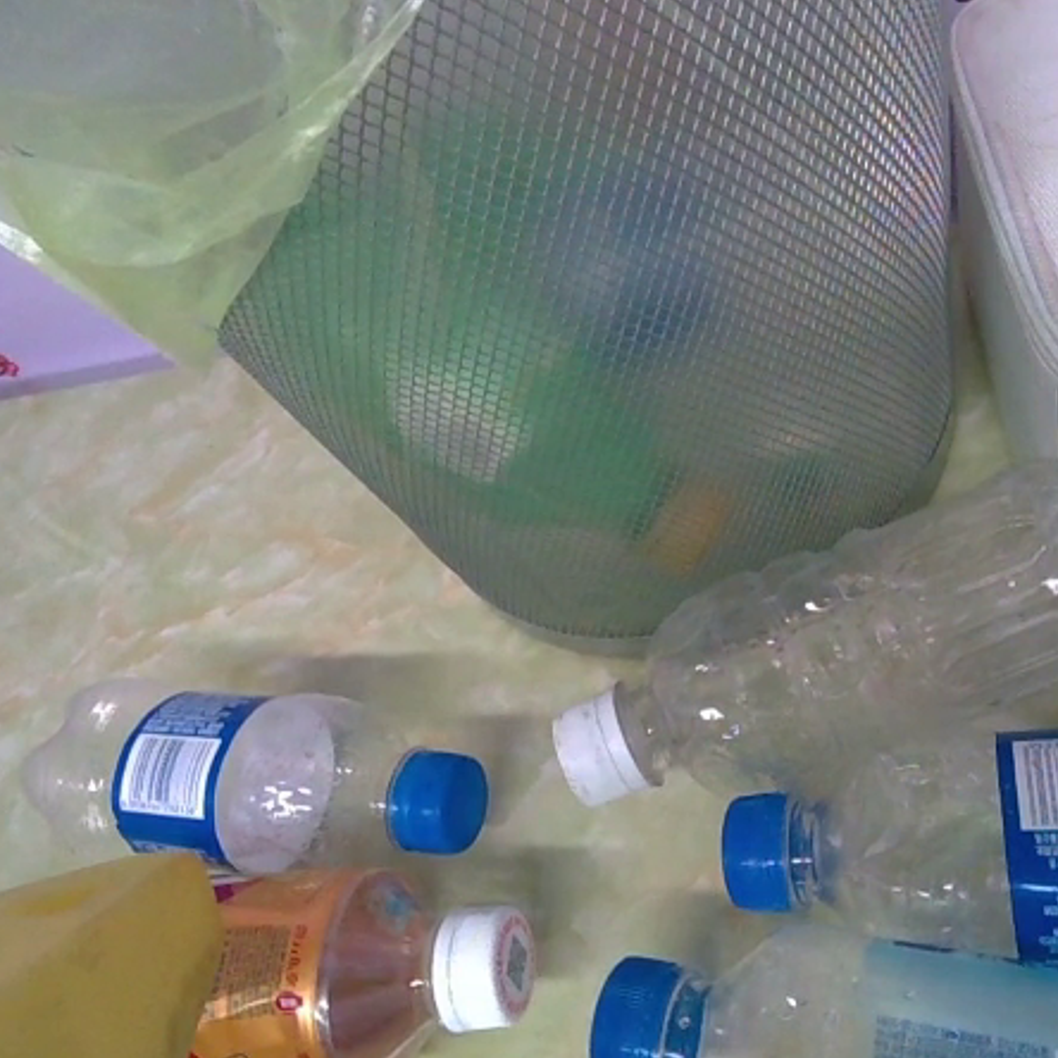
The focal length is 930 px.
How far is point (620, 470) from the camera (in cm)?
24.1
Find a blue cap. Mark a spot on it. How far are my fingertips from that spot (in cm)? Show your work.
Where the fingertips would meet: at (677, 889), depth ≈ 9.3 cm
Blue cap: at (439, 797), depth ≈ 27.2 cm
Ahead = object depth − fingertip depth = 27.2 − 9.3 = 17.9 cm
Right of the fingertips ≈ -6.6 cm
Down from the fingertips ≈ 4.3 cm
Straight-line distance = √(ahead² + right² + down²) = √(17.9² + (-6.6)² + 4.3²) = 19.6 cm
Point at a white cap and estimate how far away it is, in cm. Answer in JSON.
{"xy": [487, 951], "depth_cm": 23.6}
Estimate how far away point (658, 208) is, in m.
0.183
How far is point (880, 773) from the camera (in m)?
0.228
